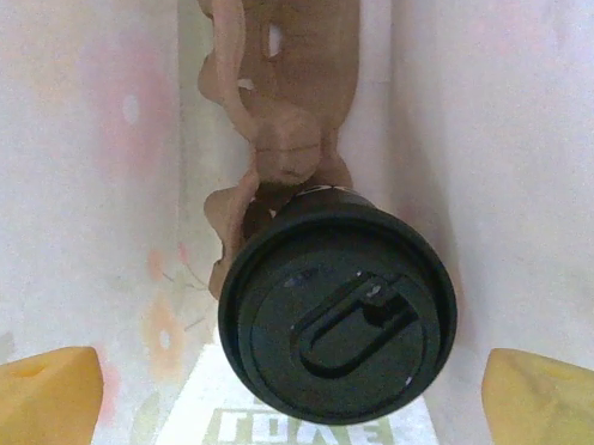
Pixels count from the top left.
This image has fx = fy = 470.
Q: Can you tell me the distance from the gripper's fingers to the takeout coffee at (338, 300)?
1. 4.3 cm 2. 6.5 cm 3. 9.8 cm
A: 2. 6.5 cm
Q: In the camera on the hand, the pulp carrier at (290, 73) is how much up or down from the gripper center line?
1. up 2.1 cm 2. down 2.1 cm
A: 1. up 2.1 cm
Q: What forward distance along the approach axis separates the fingertips from the pulp carrier at (290, 73)?
1. 58.7 cm 2. 33.7 cm 3. 19.4 cm 4. 102.1 cm
A: 3. 19.4 cm
